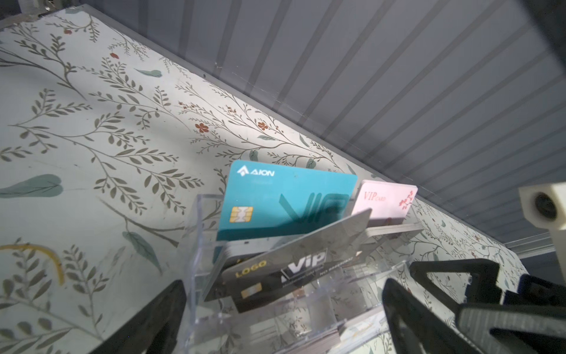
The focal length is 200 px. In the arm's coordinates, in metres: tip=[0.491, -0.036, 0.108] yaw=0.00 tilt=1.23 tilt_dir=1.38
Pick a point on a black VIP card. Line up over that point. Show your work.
Black VIP card: pixel (272, 274)
Spot straight below the gripper: (224, 320)
Offset right in the image ≈ 0.000 m
Offset up in the image ≈ 0.011 m
Image right, in the arm's axes = (cos(yaw), sin(yaw)) = (cos(0.00), sin(0.00)) = (1.000, 0.000)
Image up, in the arm's axes = (-sin(yaw), cos(yaw)) = (0.000, 1.000)
Move = offset right · image right + offset up · image up = 0.000 · (1.000, 0.000) + 0.011 · (0.000, 1.000) = (0.000, 0.011) m
Target = tip + move = (0.491, -0.036) + (0.000, 0.011) = (0.491, -0.025) m
Distance to move = √(0.000² + 0.011²) = 0.011 m
Already lined up (within 0.02 m)? 0.011 < 0.02, so yes
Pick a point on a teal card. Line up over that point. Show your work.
Teal card: pixel (280, 201)
Spot straight below the gripper: (224, 320)
Offset right in the image ≈ -0.011 m (measured in the arm's xy plane; from this camera angle, the point appears right of the landing spot)
Offset up in the image ≈ 0.035 m
Image right, in the arm's axes = (cos(yaw), sin(yaw)) = (cos(0.00), sin(0.00)) = (1.000, 0.000)
Image up, in the arm's axes = (-sin(yaw), cos(yaw)) = (0.000, 1.000)
Move = offset right · image right + offset up · image up = -0.011 · (1.000, 0.000) + 0.035 · (0.000, 1.000) = (-0.011, 0.035) m
Target = tip + move = (0.491, -0.036) + (-0.011, 0.035) = (0.480, -0.001) m
Distance to move = √((-0.011)² + 0.035²) = 0.037 m
Already lined up (within 0.02 m)? 0.037 ≥ 0.02, so no
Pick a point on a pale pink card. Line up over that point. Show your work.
Pale pink card: pixel (386, 197)
Spot straight below the gripper: (224, 320)
Offset right in the image ≈ 0.091 m
Offset up in the image ≈ 0.073 m
Image right, in the arm's axes = (cos(yaw), sin(yaw)) = (cos(0.00), sin(0.00)) = (1.000, 0.000)
Image up, in the arm's axes = (-sin(yaw), cos(yaw)) = (0.000, 1.000)
Move = offset right · image right + offset up · image up = 0.091 · (1.000, 0.000) + 0.073 · (0.000, 1.000) = (0.091, 0.073) m
Target = tip + move = (0.491, -0.036) + (0.091, 0.073) = (0.582, 0.037) m
Distance to move = √(0.091² + 0.073²) = 0.117 m
Already lined up (within 0.02 m)? 0.117 ≥ 0.02, so no
